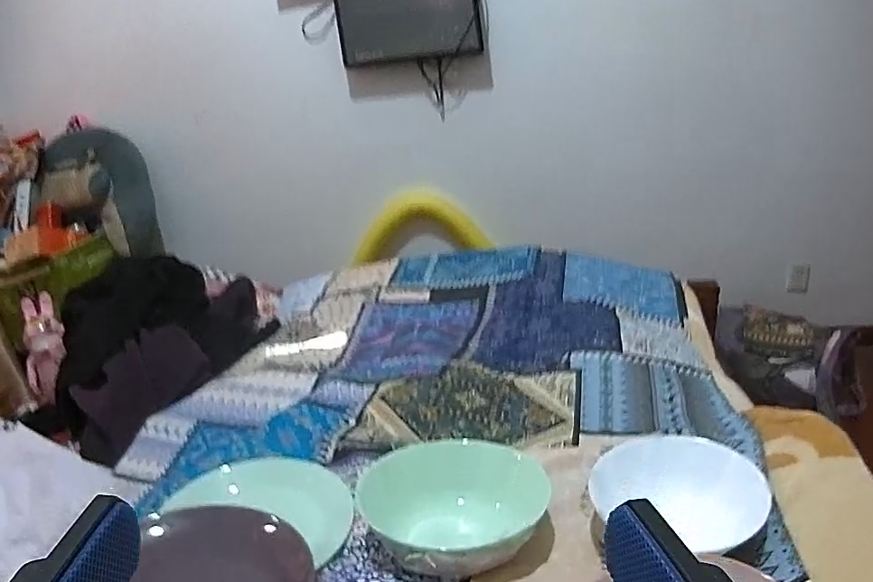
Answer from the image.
Would a gripper entering from the left border of the photo reach the white bowl at column 703, row 487 sooner than one entering from the right border?
No

With pixel columns counted from the left edge, is the white bowl at column 703, row 487's column minus the centre column positive or negative?
Positive

